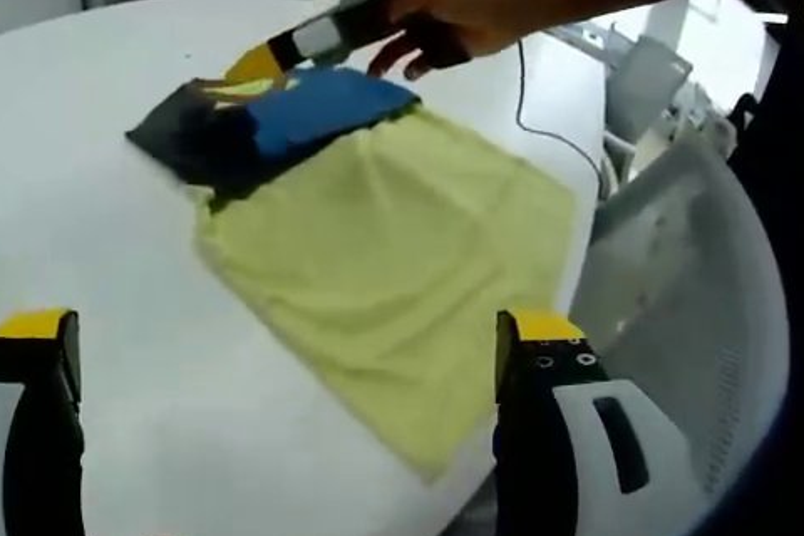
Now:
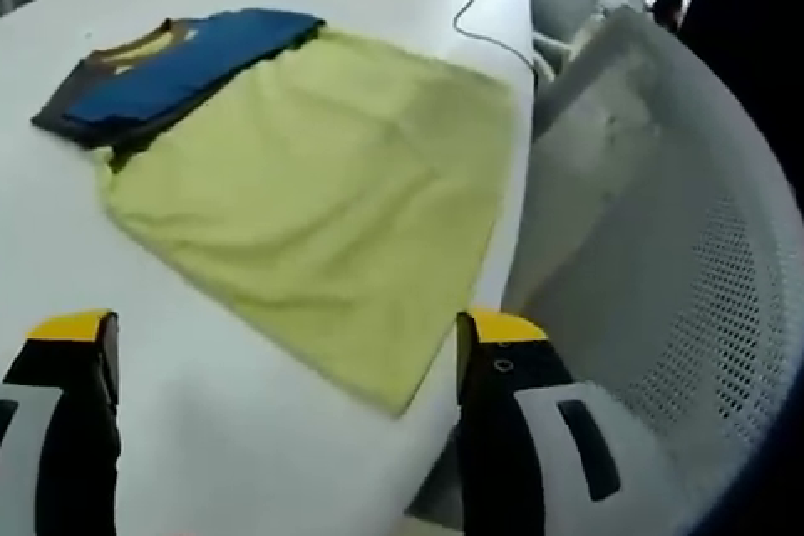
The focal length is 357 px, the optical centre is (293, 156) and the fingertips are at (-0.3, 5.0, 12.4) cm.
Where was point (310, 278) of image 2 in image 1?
[384, 354]
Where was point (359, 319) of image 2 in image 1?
[417, 396]
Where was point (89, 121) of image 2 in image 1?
[190, 154]
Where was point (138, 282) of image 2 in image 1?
[222, 327]
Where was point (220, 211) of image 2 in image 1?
[312, 275]
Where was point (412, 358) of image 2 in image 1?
[451, 436]
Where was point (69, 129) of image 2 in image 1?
[168, 156]
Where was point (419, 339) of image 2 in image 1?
[460, 420]
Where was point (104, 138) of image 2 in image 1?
[206, 176]
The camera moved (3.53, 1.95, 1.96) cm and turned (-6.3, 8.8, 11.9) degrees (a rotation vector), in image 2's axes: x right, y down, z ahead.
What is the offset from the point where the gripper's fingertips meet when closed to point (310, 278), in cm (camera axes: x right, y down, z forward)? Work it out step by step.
Match in image 1: (384, 354)
Lens distortion: too large to triangulate
Depth ≈ 17.9 cm
Right of the camera ≈ 0.9 cm
Down from the camera ≈ 6.4 cm
From the fingertips = (right, down, depth) - fingertips = (0.9, 6.4, 17.9) - (-0.3, 5.0, 12.4) = (1.2, 1.4, 5.5) cm
Is that point where the fingertips would close? no
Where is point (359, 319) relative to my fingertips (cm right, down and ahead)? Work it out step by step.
Match in image 1: (417, 396)
Lens distortion: too large to triangulate
Depth ≈ 16.2 cm
Right of the camera ≈ 3.3 cm
Down from the camera ≈ 8.1 cm
From the fingertips = (right, down, depth) - fingertips = (3.3, 8.1, 16.2) - (-0.3, 5.0, 12.4) = (3.6, 3.1, 3.8) cm
Is that point where the fingertips would close? no
